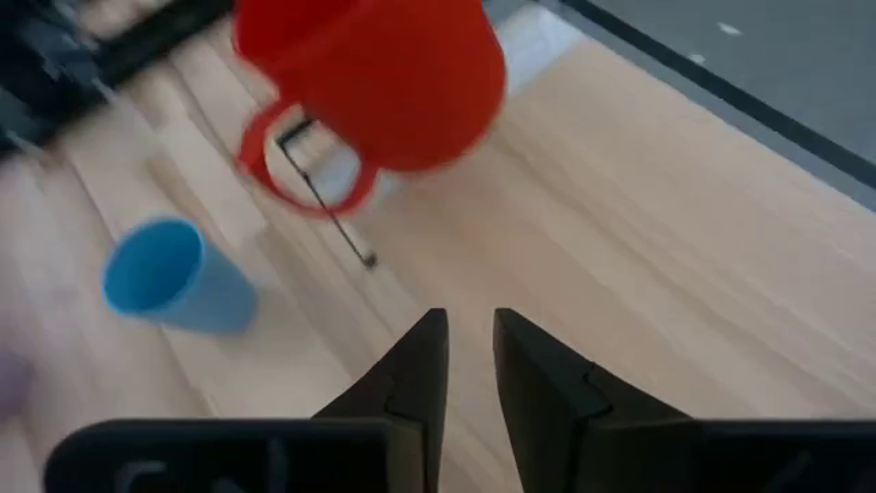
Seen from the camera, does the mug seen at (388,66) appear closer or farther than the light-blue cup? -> closer
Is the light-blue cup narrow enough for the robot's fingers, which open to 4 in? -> yes
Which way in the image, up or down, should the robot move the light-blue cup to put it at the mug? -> up
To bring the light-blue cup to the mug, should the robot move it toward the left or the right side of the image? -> right
